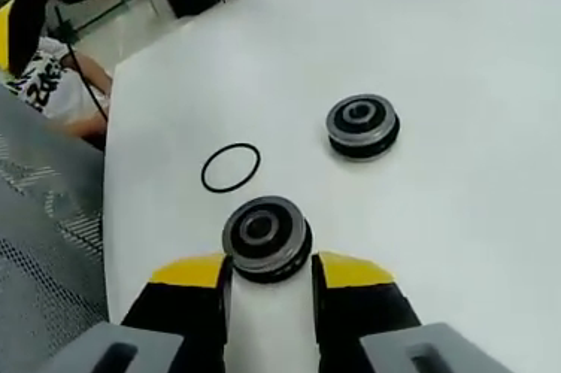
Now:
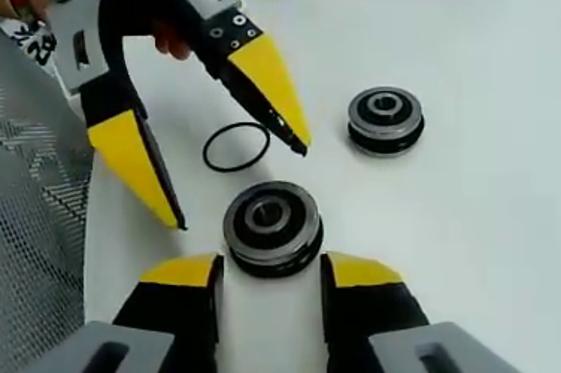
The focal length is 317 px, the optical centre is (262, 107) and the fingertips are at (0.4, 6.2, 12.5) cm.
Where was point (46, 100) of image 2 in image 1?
[51, 143]
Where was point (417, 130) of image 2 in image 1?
[392, 131]
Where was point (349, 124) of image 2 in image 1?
[329, 135]
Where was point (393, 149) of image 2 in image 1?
[372, 153]
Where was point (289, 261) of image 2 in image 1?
[282, 267]
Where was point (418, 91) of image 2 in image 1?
[394, 93]
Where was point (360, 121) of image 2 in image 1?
[337, 132]
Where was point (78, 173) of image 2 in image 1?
[91, 207]
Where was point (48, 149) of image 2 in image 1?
[58, 187]
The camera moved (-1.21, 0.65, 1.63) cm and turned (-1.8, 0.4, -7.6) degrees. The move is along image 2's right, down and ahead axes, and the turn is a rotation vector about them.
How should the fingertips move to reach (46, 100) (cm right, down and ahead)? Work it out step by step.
Same point in image 1: (51, 143)
Lens distortion: too large to triangulate
Estimated depth ≈ 23.6 cm
Right of the camera ≈ -19.3 cm
Down from the camera ≈ -0.6 cm
Offset = (right, down, depth) − fingertips = (-19.3, -0.6, 23.6) − (0.4, 6.2, 12.5) = (-19.7, -6.8, 11.1) cm
Would the fingertips close on that exact spot? no
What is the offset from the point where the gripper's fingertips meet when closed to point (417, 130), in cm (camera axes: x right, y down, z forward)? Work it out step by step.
Same point in image 1: (392, 131)
Lens distortion: too large to triangulate
Estimated depth ≈ 15.4 cm
Right of the camera ≈ 8.2 cm
Down from the camera ≈ 1.2 cm
Offset = (right, down, depth) − fingertips = (8.2, 1.2, 15.4) − (0.4, 6.2, 12.5) = (7.8, -5.0, 2.9) cm
Would the fingertips close on that exact spot? no
